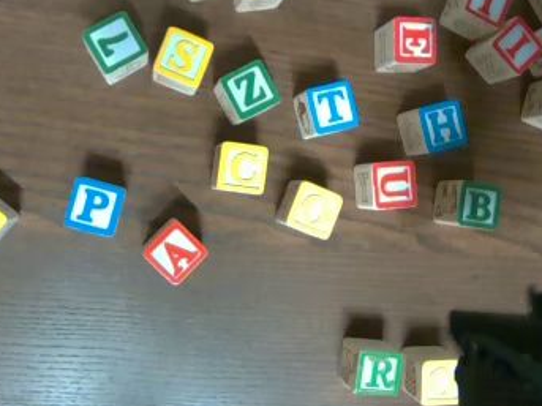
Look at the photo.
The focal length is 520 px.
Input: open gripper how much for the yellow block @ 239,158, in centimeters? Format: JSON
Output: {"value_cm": 3.2}
